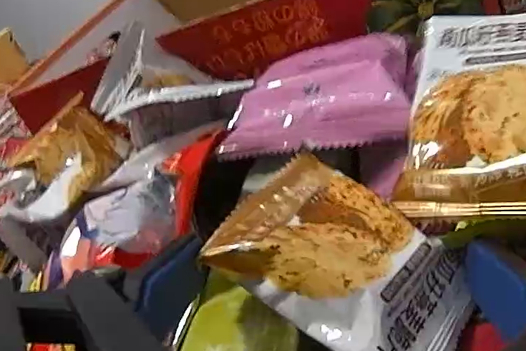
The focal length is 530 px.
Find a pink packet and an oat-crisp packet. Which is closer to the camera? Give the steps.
Pink packet: pixel (341, 94), depth ≈ 20.7 cm
Oat-crisp packet: pixel (317, 246), depth ≈ 14.0 cm
Compare the depths: 14.0 < 20.7
Answer: oat-crisp packet
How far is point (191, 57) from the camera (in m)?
0.290
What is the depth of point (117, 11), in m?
0.467
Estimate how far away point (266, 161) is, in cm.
20.7
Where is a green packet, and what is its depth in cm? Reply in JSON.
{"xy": [237, 342], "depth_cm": 14.9}
